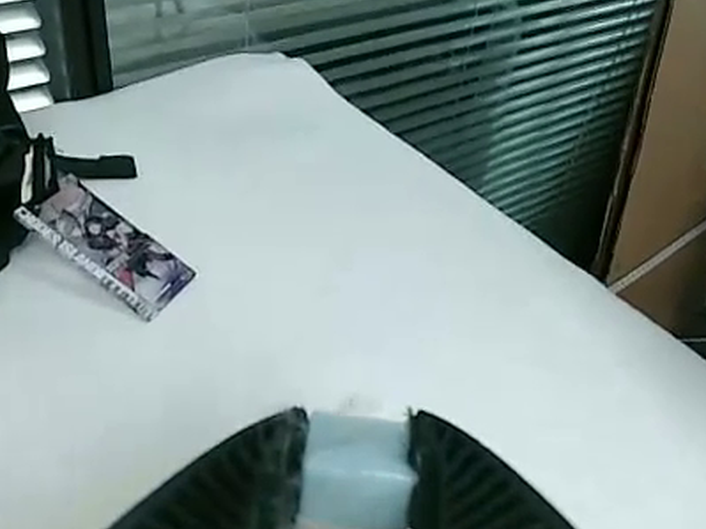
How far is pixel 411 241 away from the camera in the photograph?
572mm

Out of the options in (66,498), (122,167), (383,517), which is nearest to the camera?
(383,517)

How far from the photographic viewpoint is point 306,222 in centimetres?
57.4

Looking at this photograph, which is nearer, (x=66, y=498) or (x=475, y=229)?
(x=66, y=498)

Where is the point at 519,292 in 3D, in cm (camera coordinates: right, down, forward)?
(11.3, 1.9, 54.5)

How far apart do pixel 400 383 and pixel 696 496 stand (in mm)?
173

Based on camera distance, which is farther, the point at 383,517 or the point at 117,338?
the point at 117,338

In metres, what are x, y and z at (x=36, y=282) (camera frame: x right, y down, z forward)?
(-0.194, 0.011, 0.492)

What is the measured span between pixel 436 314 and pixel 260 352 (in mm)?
119

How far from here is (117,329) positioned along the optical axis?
473 millimetres

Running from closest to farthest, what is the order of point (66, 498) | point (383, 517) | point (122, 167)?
1. point (383, 517)
2. point (66, 498)
3. point (122, 167)

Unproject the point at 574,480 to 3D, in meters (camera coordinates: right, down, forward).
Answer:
(0.121, 0.118, 0.437)

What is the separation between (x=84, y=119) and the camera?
0.63 metres

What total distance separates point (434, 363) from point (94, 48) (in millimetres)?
377

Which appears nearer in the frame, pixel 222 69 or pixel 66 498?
pixel 66 498

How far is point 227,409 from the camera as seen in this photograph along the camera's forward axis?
440mm

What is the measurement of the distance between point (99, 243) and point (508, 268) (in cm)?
27.4

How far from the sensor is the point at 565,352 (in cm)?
50.8

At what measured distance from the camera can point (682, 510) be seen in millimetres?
431

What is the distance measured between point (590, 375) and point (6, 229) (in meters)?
0.36

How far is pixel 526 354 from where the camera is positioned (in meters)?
0.50

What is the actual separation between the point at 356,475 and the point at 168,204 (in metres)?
0.47

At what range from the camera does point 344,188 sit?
0.61 m
